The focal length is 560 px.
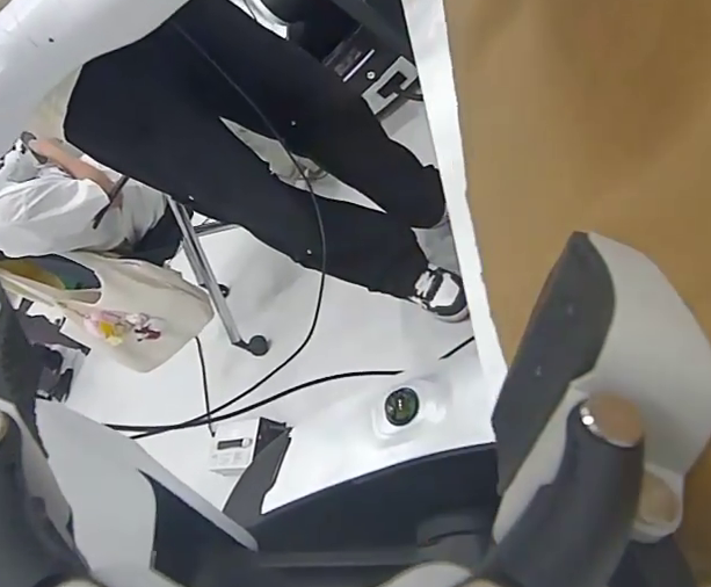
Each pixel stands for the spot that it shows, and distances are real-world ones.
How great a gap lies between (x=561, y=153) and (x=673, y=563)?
3.62 inches

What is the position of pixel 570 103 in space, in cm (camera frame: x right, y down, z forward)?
(5.1, -4.4, 13.4)

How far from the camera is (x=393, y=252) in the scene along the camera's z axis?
0.949 metres

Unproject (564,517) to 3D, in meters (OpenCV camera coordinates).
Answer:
(0.024, 0.026, 0.071)

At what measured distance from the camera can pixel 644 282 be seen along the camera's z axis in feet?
0.294

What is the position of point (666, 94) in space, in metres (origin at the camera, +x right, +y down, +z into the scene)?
(0.054, -0.034, 0.097)

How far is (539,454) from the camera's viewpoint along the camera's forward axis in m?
0.082

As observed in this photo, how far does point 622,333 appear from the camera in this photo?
83mm

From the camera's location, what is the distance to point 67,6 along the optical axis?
0.417 m

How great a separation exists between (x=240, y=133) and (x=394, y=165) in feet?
0.913

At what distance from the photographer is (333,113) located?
891mm

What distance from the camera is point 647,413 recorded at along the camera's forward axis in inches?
3.24

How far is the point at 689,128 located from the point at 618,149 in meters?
0.023

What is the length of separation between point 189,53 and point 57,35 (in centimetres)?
34.4

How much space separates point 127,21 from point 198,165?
1.156 feet

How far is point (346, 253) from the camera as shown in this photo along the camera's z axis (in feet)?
3.000

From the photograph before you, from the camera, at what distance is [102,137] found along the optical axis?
2.384 feet

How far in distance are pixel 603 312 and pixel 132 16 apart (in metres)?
0.480
